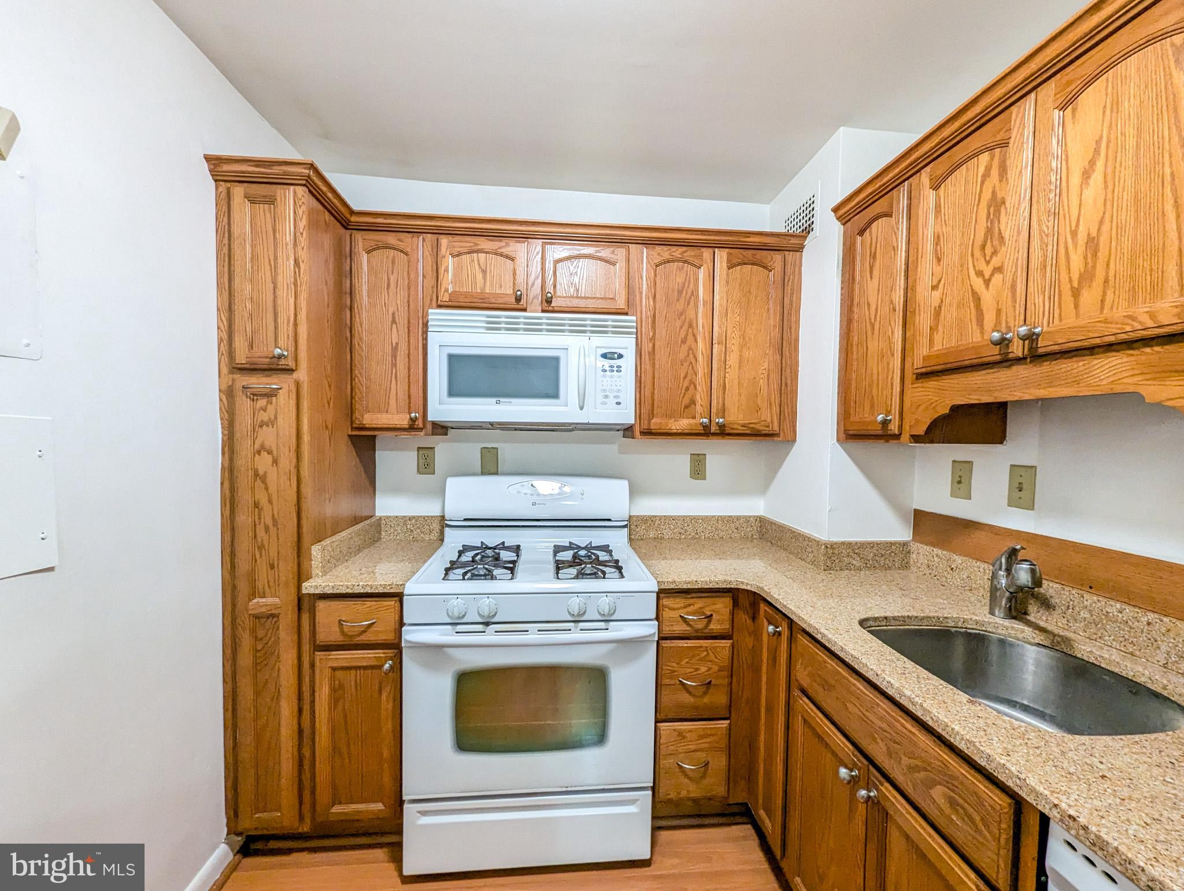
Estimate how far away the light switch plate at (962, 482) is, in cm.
161.7
